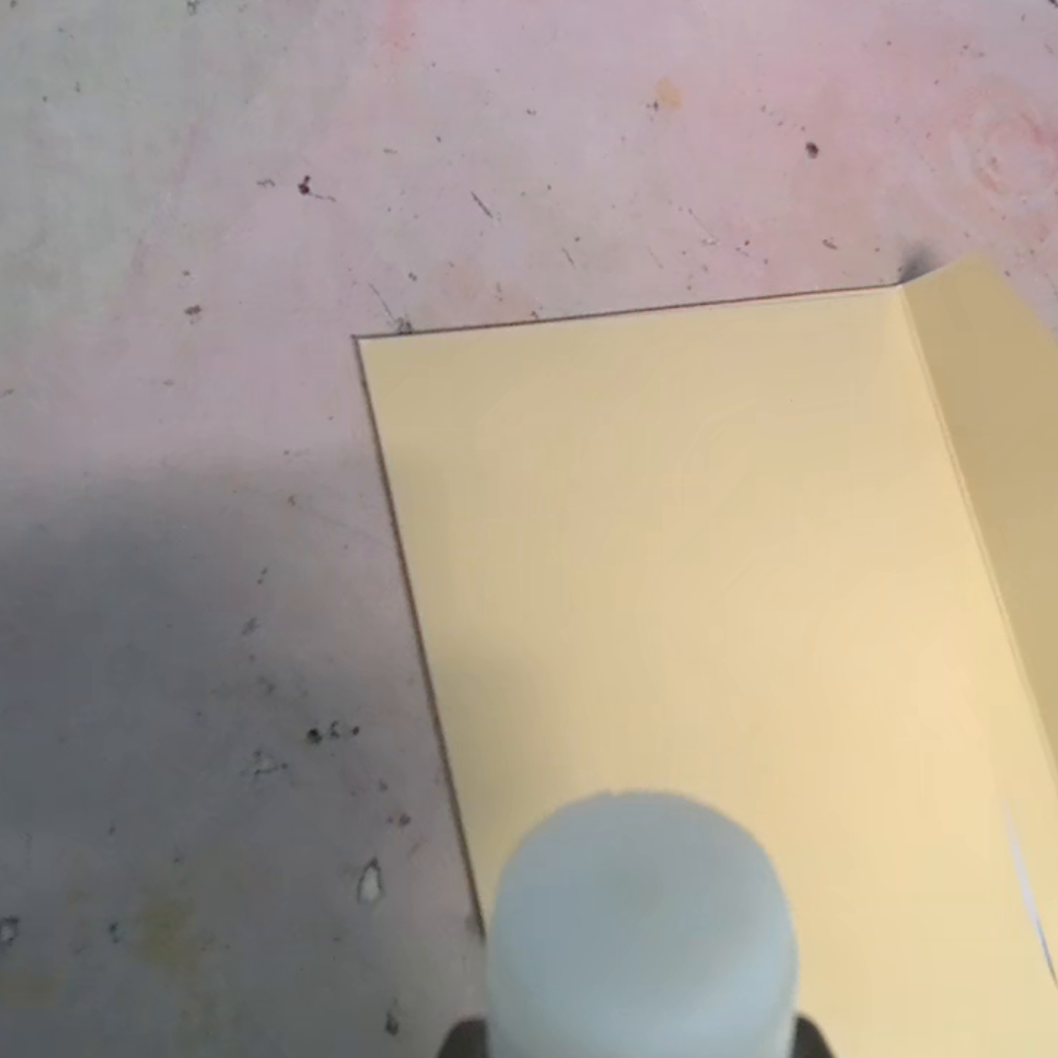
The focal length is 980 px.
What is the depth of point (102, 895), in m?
0.12
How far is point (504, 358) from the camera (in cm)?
16.5
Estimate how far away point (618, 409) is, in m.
0.17
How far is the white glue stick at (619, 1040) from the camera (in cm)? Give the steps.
Physical span ≈ 2.2 cm
Opposite edges: (487, 1037), (795, 1046)
Span in the image = √((795 − 487)² + (1046 − 1037)²) = 308 px
Depth = focal length × physical span / span in the image = 980 × 2.2 / 308 = 7.0 cm
